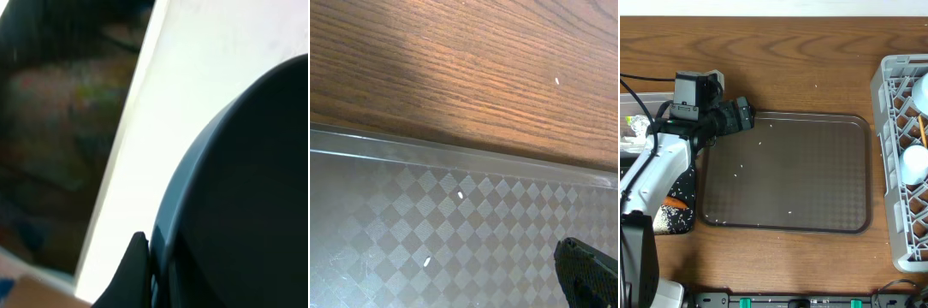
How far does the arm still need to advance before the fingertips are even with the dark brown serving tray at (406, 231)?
0.082 metres
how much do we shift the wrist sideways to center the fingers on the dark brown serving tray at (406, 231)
Left by 0.013 metres
